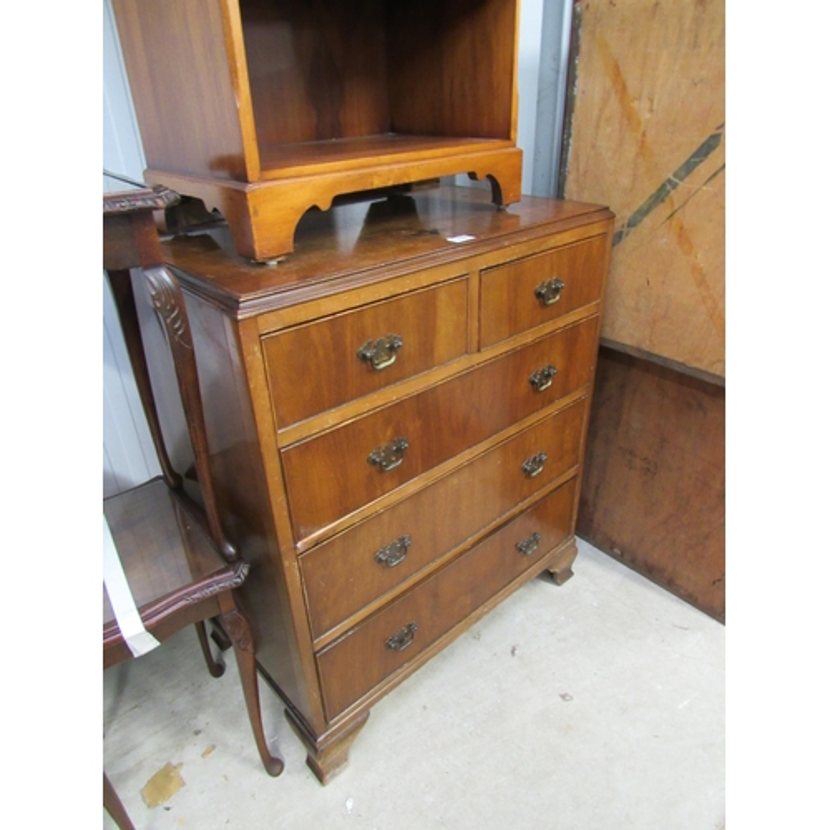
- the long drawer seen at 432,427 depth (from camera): 150 centimeters
